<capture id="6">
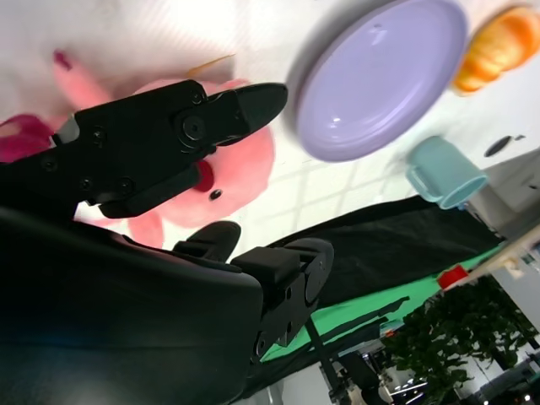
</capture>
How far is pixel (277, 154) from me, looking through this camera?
Roughly 41 cm from the viewpoint.
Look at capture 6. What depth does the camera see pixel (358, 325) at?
Depth: 116 cm.
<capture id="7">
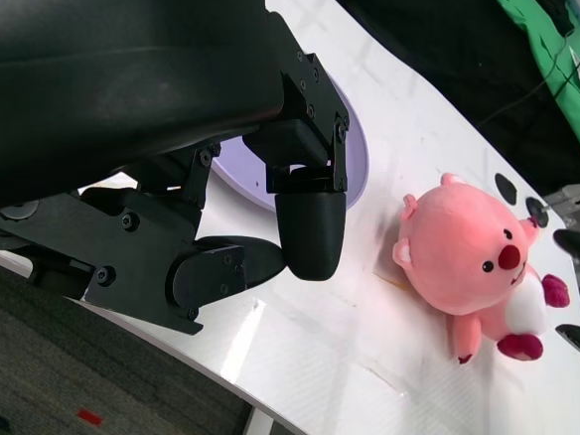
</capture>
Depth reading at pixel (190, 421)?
Somewhere near 88 cm.
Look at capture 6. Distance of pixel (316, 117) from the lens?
Close to 36 cm.
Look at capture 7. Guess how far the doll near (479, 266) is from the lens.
33 cm, roughly.
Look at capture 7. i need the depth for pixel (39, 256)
Its depth is about 8 cm.
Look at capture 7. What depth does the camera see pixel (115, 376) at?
About 83 cm.
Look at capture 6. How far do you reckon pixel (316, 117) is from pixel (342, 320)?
I get 81 cm.
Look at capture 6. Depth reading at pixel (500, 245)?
The depth is 110 cm.
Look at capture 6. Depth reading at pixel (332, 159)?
I'd estimate 42 cm.
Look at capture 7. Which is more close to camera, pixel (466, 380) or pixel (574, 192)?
Pixel (466, 380) is closer.
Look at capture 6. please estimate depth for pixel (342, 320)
Approximately 102 cm.
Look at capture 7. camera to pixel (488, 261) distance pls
It's 33 cm away.
